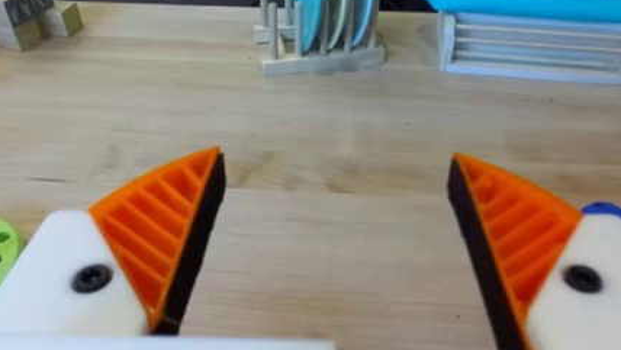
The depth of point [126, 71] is 53.4 cm.
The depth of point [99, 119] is 47.5 cm.
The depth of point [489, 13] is 50.0 cm.
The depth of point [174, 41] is 57.9 cm.
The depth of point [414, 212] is 38.7 cm.
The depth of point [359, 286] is 34.2 cm.
